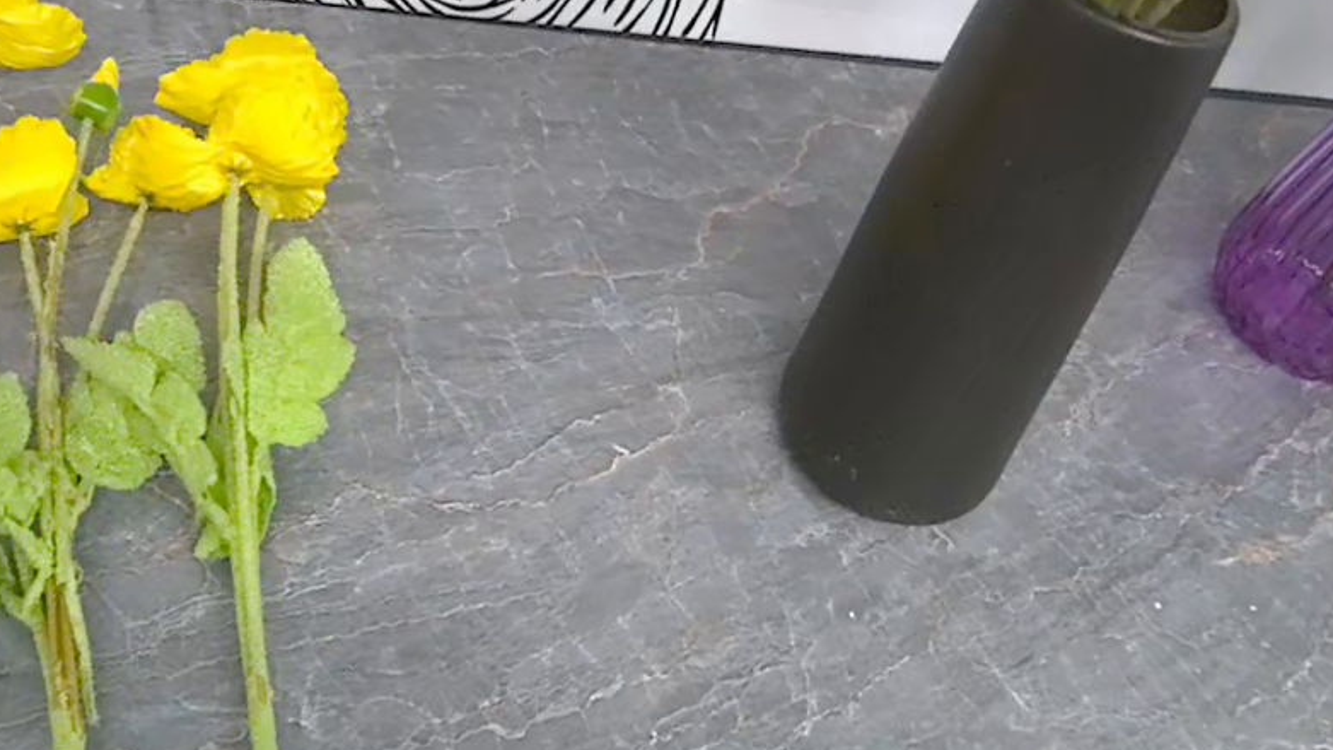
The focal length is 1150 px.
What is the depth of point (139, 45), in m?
0.527
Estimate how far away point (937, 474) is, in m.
0.439
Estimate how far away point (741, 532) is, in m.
0.441
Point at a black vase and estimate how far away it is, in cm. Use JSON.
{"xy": [1038, 146], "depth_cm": 34.4}
